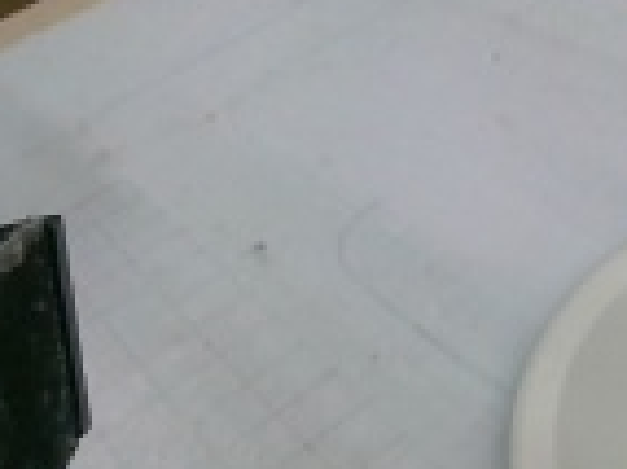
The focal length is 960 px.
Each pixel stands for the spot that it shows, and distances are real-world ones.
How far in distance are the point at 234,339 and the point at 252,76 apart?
192 millimetres

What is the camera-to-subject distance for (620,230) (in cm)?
33.8

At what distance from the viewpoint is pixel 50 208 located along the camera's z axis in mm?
457

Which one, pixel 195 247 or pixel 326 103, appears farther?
pixel 326 103

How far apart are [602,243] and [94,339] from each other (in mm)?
194

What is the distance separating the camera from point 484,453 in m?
0.28

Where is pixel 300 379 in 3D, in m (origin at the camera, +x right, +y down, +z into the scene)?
(-0.004, 0.049, 0.329)

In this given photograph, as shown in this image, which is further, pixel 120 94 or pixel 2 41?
pixel 2 41

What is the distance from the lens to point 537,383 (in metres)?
0.28

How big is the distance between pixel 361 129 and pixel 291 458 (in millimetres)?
179

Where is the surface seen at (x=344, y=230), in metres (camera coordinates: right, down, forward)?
(0.013, -0.002, 0.383)

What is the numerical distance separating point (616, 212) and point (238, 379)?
0.491ft

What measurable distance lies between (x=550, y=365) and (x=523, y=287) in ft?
0.16

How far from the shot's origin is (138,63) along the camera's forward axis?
21.64 inches

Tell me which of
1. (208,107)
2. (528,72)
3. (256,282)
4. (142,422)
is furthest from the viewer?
(208,107)

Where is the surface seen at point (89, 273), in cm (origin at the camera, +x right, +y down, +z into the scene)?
(-9.1, 1.6, 40.8)

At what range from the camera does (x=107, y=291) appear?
15.60 inches

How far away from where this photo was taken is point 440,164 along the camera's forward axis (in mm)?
399

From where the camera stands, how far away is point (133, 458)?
323 mm

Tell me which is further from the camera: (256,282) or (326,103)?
(326,103)

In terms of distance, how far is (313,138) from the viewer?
44.2cm

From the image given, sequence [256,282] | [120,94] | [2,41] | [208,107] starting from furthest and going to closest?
[2,41], [120,94], [208,107], [256,282]
